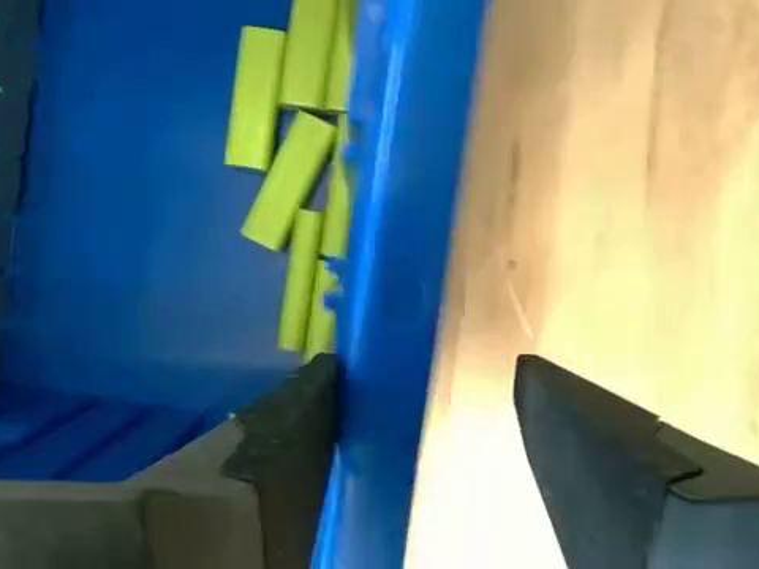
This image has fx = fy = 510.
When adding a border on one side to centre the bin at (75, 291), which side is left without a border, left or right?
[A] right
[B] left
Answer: [A]
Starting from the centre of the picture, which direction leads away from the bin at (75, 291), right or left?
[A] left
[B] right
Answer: [B]
